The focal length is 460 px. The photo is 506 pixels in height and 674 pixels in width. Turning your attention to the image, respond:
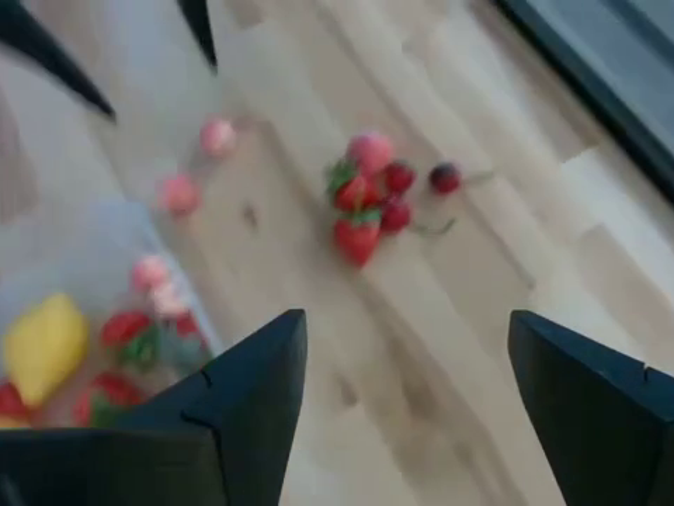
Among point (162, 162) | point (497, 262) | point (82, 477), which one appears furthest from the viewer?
point (162, 162)

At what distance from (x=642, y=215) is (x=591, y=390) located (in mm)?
315

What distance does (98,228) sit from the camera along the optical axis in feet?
1.133

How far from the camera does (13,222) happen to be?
1.152ft

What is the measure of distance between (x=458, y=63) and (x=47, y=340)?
1.171 ft

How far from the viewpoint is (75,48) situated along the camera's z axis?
15.94 inches

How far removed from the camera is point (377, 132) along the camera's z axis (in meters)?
0.360

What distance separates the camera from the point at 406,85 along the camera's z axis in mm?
374

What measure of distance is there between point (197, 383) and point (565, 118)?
0.374 metres

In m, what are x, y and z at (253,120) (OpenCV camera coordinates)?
(-0.065, -0.106, 0.370)

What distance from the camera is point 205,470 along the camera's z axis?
0.171 feet

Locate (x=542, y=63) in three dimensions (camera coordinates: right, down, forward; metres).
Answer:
(0.176, -0.161, 0.373)

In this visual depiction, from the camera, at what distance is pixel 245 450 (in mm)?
64

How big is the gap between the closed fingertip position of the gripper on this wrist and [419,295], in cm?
20.9

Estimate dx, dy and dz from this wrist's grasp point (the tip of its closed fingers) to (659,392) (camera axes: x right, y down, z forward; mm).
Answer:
(28, 3, -44)

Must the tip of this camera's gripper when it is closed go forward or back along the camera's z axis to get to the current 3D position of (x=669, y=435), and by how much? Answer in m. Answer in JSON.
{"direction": "back", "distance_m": 0.051}

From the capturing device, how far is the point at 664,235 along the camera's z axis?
0.316 m

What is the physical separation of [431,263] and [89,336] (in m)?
0.226

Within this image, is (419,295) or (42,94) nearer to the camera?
(419,295)

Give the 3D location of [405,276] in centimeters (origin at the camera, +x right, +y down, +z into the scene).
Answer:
(4.9, 1.6, 31.9)

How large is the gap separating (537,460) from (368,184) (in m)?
0.208

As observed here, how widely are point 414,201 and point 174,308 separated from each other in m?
0.180

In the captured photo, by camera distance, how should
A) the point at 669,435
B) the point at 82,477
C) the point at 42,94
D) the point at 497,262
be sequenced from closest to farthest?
1. the point at 82,477
2. the point at 669,435
3. the point at 497,262
4. the point at 42,94

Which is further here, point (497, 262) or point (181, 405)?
point (497, 262)

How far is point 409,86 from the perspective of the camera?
373mm

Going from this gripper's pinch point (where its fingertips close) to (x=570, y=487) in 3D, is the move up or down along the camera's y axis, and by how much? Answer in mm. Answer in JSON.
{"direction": "down", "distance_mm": 25}

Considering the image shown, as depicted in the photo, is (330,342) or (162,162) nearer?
(330,342)
